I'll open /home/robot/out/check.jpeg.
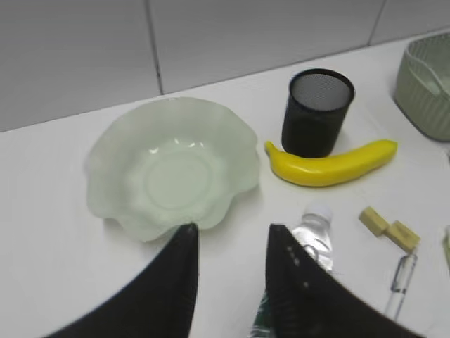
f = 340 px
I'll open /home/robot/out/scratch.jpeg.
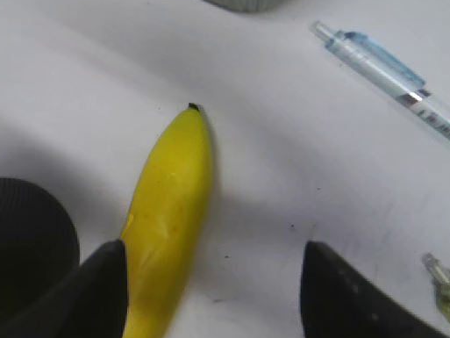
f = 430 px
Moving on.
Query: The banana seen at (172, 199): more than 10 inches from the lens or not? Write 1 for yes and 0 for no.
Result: 0
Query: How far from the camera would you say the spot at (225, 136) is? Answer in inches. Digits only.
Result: 8.4
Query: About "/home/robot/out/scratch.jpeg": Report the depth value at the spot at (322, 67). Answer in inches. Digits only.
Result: 8.4
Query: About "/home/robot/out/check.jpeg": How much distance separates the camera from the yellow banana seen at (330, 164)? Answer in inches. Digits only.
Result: 17.3
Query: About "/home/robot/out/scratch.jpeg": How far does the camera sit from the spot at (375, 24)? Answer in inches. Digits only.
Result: 8.4
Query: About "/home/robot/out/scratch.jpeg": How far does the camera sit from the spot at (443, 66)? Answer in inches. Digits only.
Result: 8.3
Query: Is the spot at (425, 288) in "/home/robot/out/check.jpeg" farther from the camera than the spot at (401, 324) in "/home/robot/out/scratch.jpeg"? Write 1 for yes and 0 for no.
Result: 1
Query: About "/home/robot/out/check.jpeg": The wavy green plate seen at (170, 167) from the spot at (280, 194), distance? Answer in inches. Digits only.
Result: 6.1
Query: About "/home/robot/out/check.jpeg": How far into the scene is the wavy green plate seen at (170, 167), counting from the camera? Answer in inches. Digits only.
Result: 18.9
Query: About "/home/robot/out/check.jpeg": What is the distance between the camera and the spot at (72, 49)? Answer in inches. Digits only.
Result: 18.7
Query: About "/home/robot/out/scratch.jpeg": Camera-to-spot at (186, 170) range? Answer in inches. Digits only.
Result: 7.4
